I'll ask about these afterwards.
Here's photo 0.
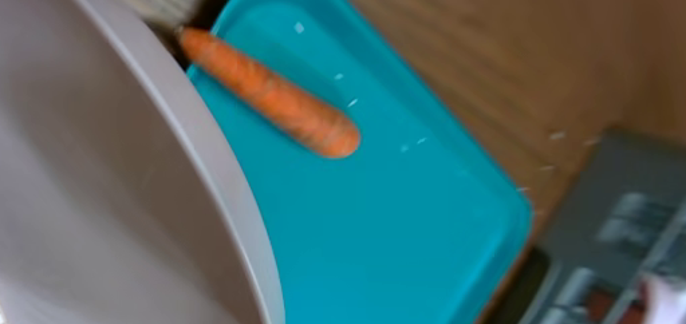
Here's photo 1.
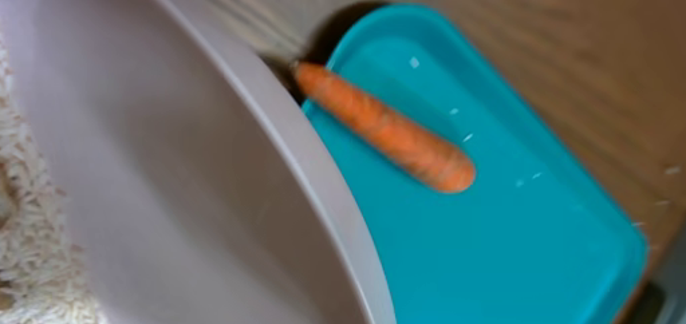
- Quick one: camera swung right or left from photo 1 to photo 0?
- right
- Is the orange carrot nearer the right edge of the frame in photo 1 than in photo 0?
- yes
